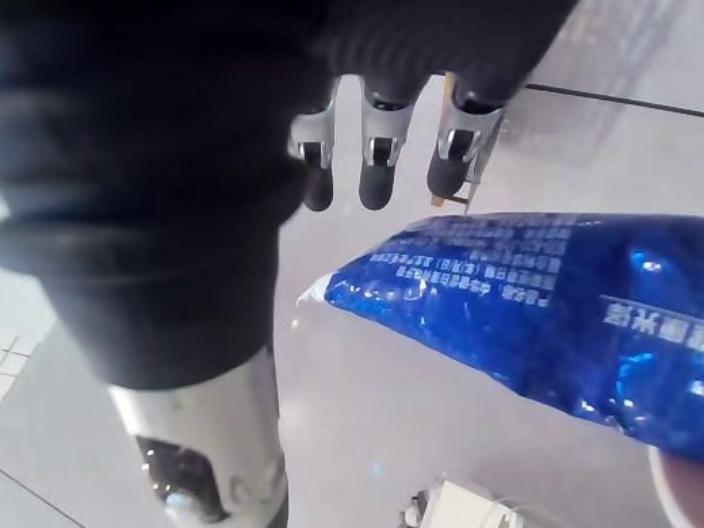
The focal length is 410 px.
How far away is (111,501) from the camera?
36.54 inches

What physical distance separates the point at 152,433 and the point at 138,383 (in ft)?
0.040

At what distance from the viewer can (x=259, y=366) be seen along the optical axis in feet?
0.255

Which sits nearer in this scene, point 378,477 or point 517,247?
point 517,247

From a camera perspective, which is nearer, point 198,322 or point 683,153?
point 198,322

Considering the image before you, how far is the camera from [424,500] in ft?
3.097

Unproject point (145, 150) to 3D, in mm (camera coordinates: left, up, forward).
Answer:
(25, 14, 50)

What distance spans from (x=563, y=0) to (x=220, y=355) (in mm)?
82

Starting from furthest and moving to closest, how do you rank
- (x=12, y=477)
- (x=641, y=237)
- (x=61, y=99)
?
(x=12, y=477), (x=641, y=237), (x=61, y=99)

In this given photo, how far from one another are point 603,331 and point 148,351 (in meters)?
0.075

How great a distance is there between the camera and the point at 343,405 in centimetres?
108.9

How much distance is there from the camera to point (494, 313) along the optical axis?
0.079 meters

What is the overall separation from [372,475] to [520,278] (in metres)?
1.122

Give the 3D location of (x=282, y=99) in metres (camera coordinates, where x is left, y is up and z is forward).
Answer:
(0.008, 0.019, 0.049)

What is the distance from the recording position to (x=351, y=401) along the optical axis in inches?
43.09

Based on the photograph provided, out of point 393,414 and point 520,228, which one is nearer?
point 520,228

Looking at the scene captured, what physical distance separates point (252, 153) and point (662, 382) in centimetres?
7.0

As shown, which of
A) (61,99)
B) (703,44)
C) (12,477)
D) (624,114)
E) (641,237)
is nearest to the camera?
(61,99)

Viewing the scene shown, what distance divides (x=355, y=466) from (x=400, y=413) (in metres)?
0.185

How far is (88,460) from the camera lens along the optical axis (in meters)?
0.944

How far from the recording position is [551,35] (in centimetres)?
7.6

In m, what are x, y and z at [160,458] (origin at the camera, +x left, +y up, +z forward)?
(0.037, -0.038, 0.074)

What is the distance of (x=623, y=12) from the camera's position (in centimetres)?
39.2
